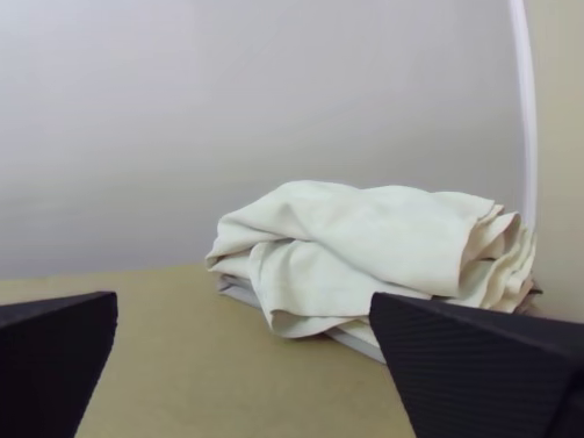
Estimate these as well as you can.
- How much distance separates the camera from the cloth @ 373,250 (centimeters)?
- The cloth @ 373,250 lies at roughly 31.6 centimeters from the camera.
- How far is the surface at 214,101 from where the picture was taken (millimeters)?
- Looking through the camera, the surface at 214,101 is about 596 millimeters away.
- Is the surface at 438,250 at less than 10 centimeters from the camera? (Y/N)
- N
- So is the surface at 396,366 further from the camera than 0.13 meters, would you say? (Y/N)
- N
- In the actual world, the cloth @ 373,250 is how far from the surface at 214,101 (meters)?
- The surface at 214,101 lies at a distance from the cloth @ 373,250 of about 0.395 meters.
